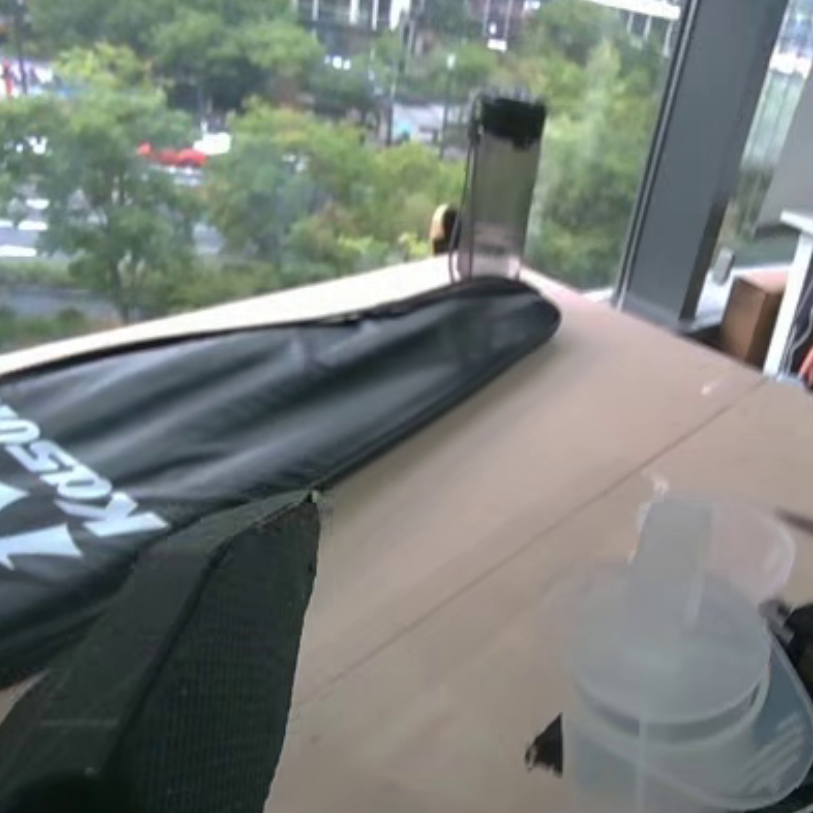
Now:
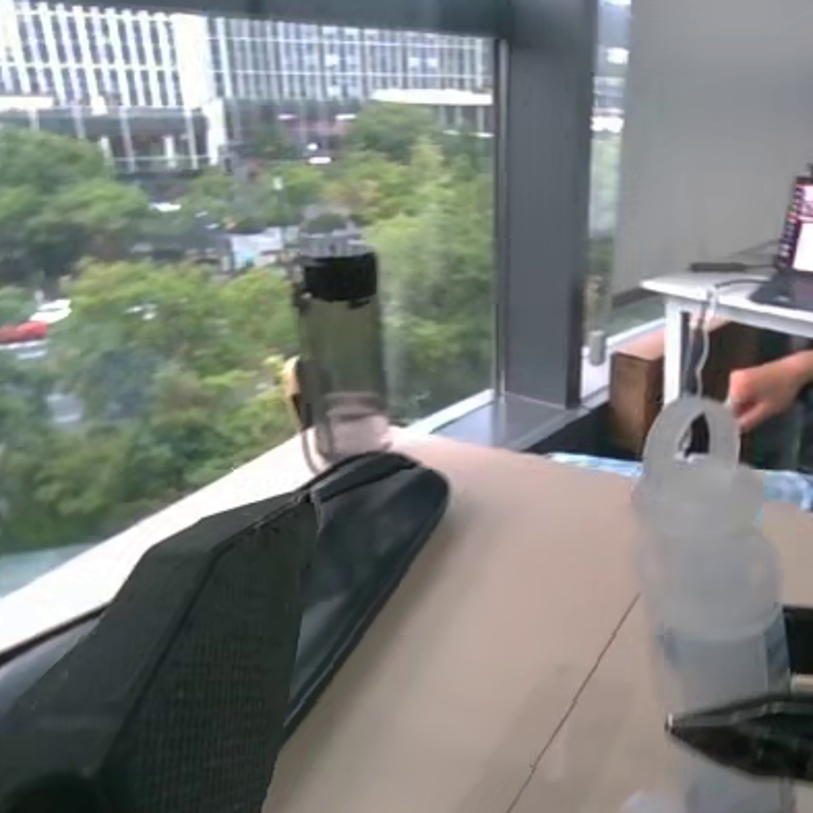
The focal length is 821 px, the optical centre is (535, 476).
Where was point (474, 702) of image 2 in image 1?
[538, 465]
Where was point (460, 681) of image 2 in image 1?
[529, 451]
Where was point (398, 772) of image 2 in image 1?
[472, 490]
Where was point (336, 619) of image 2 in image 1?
[444, 384]
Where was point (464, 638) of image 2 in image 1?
[539, 426]
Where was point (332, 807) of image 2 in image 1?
[420, 496]
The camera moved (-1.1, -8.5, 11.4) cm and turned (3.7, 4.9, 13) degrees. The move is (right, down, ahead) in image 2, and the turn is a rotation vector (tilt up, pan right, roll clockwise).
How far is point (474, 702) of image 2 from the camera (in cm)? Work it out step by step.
In image 1: (538, 465)
Lens distortion: small
Corrected for the turn = (538, 465) rotated by (-3.7, -4.9, -13) degrees = (472, 525)
Shift in y = 525 - 702 = -177 px
Pixels from centre = 525 - 476 = 49 px
Depth = (focal length * move down - pixels from centre * move ahead) / shift = (821 * (-8.5) - 49 * 11.4) / (-177) = (-6978.5 - 558.6) / (-177) = -7537.1 / (-177) = 42.6 cm
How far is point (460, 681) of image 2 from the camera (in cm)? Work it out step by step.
In image 1: (529, 451)
Lens distortion: small
Corrected for the turn = (529, 451) rotated by (-3.7, -4.9, -13) degrees = (460, 514)
Shift in y = 514 - 681 = -167 px
Pixels from centre = 514 - 476 = 38 px
Depth = (focal length * move down - pixels from centre * move ahead) / shift = (821 * (-8.5) - 38 * 11.4) / (-167) = (-6978.5 - 433.2) / (-167) = -7411.7 / (-167) = 44.4 cm
